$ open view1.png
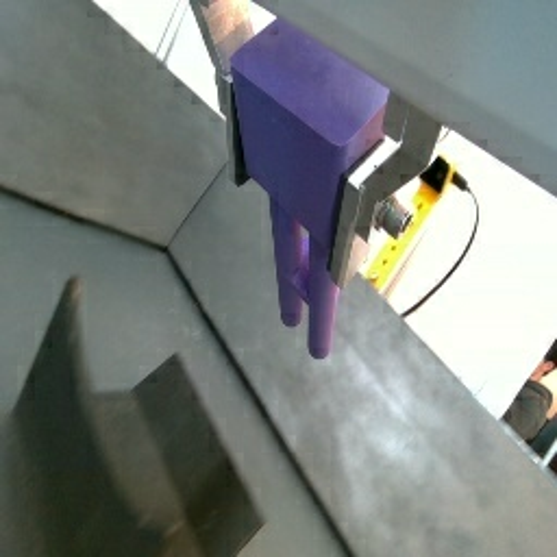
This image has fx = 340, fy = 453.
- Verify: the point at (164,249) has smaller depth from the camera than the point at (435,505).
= No
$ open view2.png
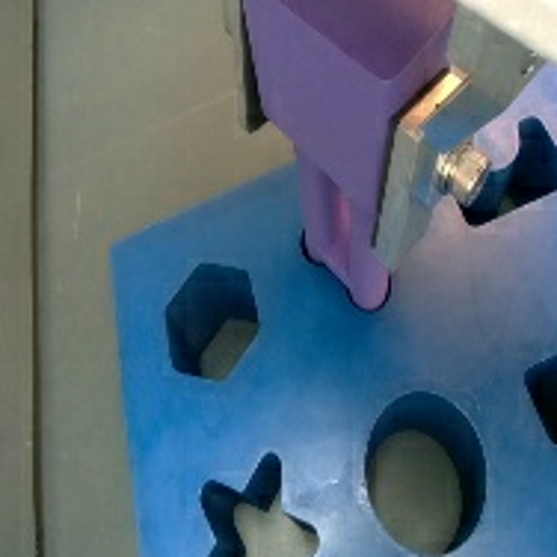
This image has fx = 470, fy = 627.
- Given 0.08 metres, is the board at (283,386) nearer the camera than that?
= No
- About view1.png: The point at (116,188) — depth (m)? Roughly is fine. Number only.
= 0.43
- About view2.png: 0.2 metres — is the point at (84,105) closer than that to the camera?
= No
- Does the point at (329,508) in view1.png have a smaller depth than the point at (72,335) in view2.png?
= No
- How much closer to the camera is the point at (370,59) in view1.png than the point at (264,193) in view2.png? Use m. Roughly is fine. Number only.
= 0.14
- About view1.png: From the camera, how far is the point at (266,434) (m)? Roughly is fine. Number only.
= 0.36
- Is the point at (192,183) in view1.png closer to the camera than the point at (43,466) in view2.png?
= No
